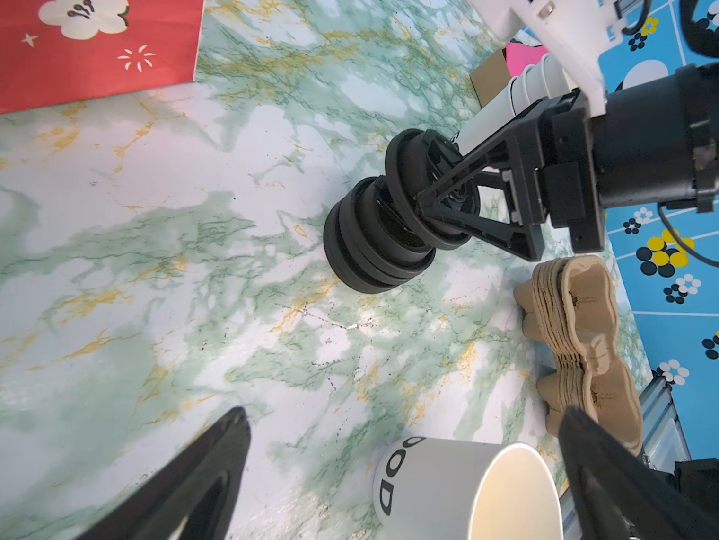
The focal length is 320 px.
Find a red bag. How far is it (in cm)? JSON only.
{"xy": [34, 42], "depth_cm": 15.6}
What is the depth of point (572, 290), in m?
0.410
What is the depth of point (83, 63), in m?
0.179
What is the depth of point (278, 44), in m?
0.293
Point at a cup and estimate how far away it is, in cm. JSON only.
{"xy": [457, 492], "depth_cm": 17.9}
